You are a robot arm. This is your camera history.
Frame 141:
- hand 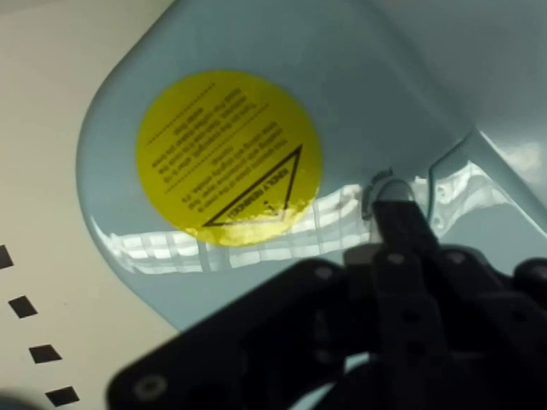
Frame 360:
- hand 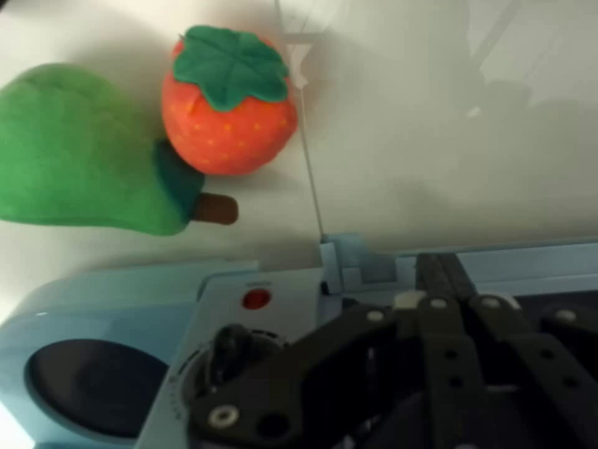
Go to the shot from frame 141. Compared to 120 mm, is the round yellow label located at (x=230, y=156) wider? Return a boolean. False
